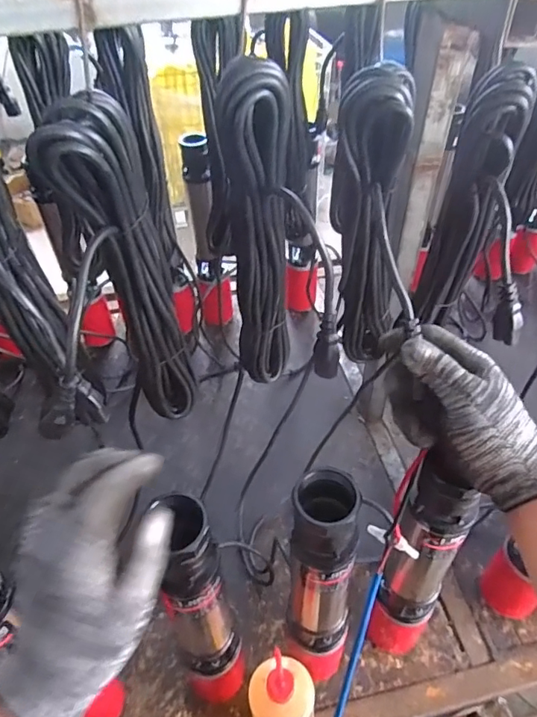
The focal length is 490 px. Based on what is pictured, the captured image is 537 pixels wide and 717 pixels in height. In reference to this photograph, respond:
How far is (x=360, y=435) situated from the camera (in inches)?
37.77

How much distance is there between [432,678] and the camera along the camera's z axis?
0.680 meters

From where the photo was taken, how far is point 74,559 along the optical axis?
0.303 m

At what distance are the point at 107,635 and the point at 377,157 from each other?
0.411 meters

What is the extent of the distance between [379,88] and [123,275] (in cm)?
26.5

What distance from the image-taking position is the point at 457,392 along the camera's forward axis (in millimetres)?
358

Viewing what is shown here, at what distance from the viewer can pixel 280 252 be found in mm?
475

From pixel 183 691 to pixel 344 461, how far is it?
43.8 cm

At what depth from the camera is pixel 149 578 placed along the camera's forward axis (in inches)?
12.52

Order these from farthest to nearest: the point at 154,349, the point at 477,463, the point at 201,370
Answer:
the point at 201,370
the point at 154,349
the point at 477,463

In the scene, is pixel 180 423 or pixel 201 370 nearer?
pixel 180 423

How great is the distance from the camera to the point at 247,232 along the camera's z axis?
17.48 inches

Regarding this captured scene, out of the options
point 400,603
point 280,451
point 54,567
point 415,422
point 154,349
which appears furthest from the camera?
point 280,451

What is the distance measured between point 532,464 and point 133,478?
0.915 ft

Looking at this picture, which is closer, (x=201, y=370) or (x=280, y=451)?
(x=280, y=451)

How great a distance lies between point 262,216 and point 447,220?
0.711 ft

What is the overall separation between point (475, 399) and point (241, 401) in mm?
706

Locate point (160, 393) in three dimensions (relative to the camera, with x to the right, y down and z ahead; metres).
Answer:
(-0.120, 0.038, 0.542)

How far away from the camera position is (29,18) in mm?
349

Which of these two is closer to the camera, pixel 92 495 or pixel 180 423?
pixel 92 495

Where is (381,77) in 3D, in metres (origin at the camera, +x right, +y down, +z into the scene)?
(0.087, -0.217, 0.378)

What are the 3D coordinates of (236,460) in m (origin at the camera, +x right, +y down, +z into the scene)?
(-0.063, 0.203, 0.974)

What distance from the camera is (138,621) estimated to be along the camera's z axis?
1.030ft
